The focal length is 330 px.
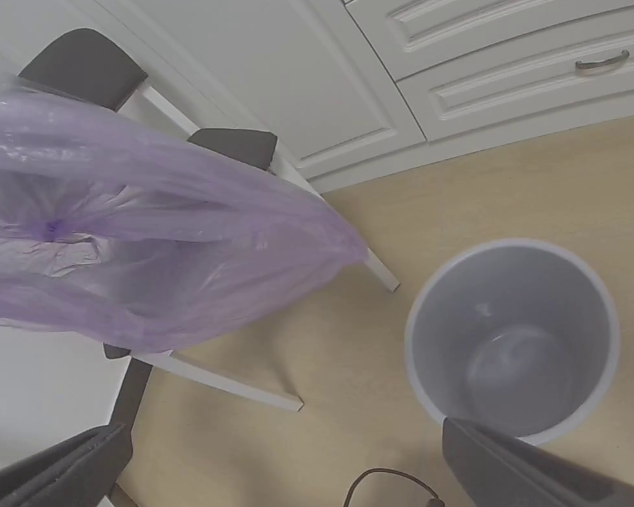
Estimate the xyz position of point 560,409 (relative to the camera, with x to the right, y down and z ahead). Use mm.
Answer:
(359, 221, 404)

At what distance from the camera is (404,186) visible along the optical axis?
0.843m

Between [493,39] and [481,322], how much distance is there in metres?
0.484

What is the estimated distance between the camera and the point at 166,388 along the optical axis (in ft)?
3.279

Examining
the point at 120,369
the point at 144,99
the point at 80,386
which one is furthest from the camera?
the point at 120,369

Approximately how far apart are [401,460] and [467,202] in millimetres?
535

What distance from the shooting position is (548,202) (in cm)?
59.4

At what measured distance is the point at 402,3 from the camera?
1.601 ft

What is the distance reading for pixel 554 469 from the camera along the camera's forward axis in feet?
0.187

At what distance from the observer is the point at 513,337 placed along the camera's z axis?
1.658 feet

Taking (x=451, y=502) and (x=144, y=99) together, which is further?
(x=144, y=99)

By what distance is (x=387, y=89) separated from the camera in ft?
2.153

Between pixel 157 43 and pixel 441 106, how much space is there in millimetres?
631

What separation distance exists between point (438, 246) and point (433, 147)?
24.9 centimetres

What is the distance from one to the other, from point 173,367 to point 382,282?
43.4 centimetres

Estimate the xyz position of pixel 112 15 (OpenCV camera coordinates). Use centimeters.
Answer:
(-42.7, -52.1, 54.6)

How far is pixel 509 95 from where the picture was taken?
597 mm

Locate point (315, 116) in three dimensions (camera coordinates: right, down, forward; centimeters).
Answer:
(0.0, -32.0, 75.3)

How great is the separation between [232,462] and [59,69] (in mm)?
949

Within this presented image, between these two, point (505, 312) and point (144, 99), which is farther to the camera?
point (144, 99)

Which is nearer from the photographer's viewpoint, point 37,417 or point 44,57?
point 44,57

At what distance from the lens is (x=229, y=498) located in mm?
656

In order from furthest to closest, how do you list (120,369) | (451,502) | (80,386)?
(120,369)
(80,386)
(451,502)
